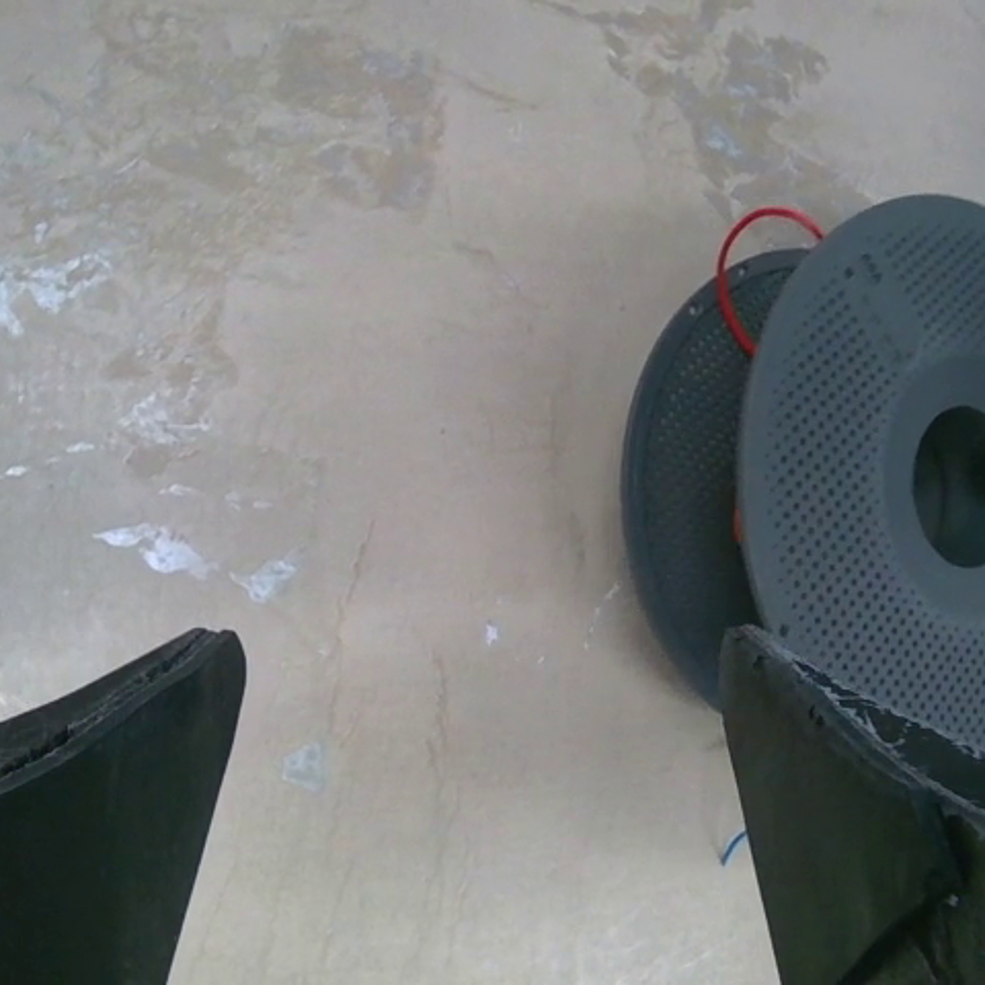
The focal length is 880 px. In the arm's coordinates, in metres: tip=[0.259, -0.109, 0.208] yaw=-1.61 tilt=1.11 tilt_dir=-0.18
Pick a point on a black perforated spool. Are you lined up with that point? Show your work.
Black perforated spool: at (930, 319)
Going straight down, the gripper lands at: (353, 696)
Gap right in the image ~ 0.168 m
Gap up in the image ~ 0.119 m
Image right, in the arm's axes = (cos(yaw), sin(yaw)) = (cos(-1.61), sin(-1.61)) = (-0.039, -0.999)
Image up, in the arm's axes = (-sin(yaw), cos(yaw)) = (0.999, -0.039)
Move = gap right * image right + gap up * image up = 0.168 * (-0.039, -0.999) + 0.119 * (0.999, -0.039) = (0.112, -0.172) m
Target = tip + move = (0.259, -0.109) + (0.112, -0.172) = (0.371, -0.281) m
Length of the move = sqrt(0.112**2 + (-0.172)**2) = 0.205 m
Lined up (within 0.02 m)? 0.205 >= 0.02, so no
